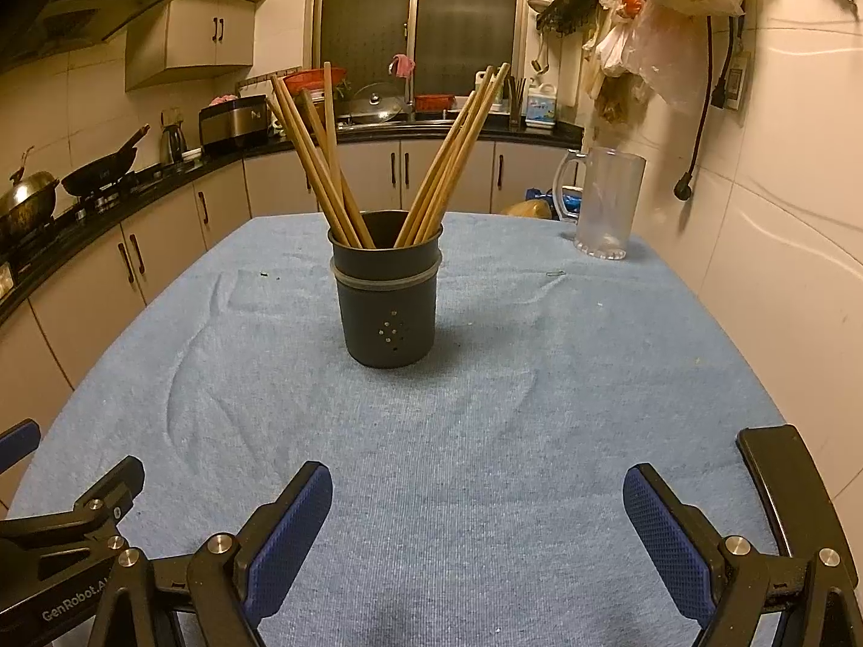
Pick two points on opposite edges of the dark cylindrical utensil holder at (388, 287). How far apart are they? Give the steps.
Physical size ≈ 7.0 cm
Opposite edges: (338, 292), (436, 285)
Size in the image = √((436 - 338)² + (292 - 285)²) = 98 px
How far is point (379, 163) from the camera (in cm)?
128.6
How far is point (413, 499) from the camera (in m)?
0.198
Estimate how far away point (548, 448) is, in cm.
23.3
